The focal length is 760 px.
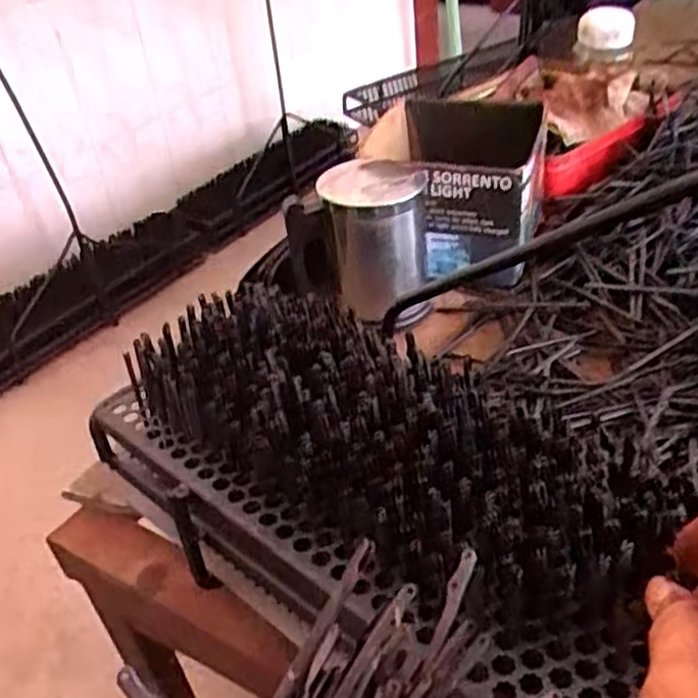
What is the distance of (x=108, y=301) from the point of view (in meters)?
1.638

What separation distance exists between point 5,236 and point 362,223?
3.795ft

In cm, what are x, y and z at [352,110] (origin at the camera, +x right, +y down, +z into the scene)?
(0.7, -43.3, 138.2)

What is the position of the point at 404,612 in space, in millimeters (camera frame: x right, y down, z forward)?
(17, 81, 231)

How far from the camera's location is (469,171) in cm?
56.9

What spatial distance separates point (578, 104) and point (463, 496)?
679mm

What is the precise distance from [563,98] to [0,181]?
40.88 inches

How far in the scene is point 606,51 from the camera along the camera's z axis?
2.830 feet

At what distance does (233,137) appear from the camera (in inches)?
79.44

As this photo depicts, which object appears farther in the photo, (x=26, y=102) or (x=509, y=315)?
(x=26, y=102)

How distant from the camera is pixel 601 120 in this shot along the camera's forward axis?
33.02 inches

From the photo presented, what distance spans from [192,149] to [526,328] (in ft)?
5.101

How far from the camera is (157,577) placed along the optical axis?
44.2cm

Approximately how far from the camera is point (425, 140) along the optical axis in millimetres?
721

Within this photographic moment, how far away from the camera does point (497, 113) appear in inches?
26.48

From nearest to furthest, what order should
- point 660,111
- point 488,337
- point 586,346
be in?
point 586,346 → point 488,337 → point 660,111

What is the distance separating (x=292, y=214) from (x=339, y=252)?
0.045 m

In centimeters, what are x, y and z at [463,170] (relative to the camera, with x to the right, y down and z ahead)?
(8.7, -13.4, 57.1)

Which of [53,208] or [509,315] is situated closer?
[509,315]

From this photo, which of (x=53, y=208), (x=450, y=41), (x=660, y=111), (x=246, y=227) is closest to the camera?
(x=660, y=111)

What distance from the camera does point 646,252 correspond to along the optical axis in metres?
0.607

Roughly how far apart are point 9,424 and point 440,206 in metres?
1.159

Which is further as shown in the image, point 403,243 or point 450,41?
point 450,41
